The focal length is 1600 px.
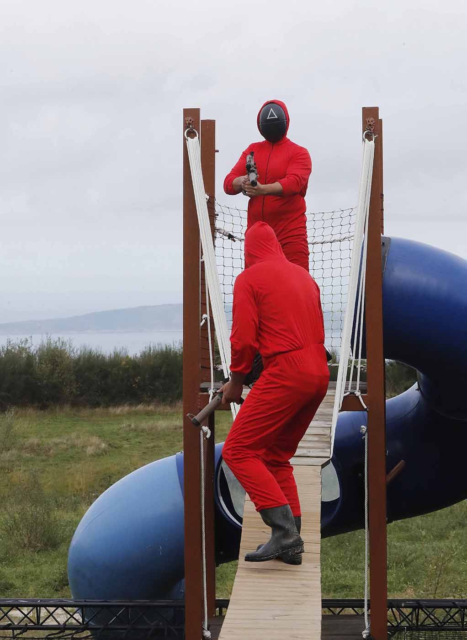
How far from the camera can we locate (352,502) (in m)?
10.4

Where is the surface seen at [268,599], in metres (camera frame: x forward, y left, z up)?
(6.07, -0.13, -1.06)

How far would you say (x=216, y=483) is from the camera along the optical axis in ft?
33.3

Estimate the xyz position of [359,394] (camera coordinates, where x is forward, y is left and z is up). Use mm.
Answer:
(8141, -641, -378)

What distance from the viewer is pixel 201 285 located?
8789 millimetres

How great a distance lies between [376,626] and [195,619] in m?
1.01

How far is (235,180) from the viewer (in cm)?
851

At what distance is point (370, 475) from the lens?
824 cm

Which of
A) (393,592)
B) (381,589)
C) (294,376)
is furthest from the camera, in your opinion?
(393,592)

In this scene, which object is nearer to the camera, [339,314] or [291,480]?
[291,480]

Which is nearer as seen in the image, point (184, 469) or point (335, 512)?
point (184, 469)

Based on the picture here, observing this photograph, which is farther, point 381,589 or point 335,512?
point 335,512

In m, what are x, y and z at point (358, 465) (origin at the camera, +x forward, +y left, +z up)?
(10.30, -0.81, -0.94)

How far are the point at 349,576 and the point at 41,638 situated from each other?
513 centimetres

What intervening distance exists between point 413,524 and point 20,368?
75.0ft

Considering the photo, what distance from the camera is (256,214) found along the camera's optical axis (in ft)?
28.5

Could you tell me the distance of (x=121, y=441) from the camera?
30328 millimetres

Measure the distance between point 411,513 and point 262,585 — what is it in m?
4.60

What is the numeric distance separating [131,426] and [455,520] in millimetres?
14797

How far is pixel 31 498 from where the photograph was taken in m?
20.2

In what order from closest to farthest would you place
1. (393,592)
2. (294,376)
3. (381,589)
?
(294,376) → (381,589) → (393,592)

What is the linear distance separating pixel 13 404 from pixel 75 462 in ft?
47.4

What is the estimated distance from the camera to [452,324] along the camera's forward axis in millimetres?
8898
